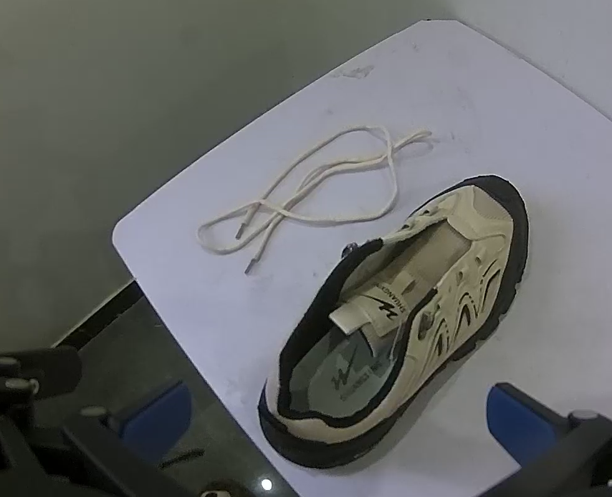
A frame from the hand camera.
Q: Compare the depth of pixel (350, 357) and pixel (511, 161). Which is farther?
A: Pixel (511, 161)
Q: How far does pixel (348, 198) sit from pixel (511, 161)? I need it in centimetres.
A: 16.2 cm
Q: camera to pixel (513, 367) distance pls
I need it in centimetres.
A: 31.2 cm
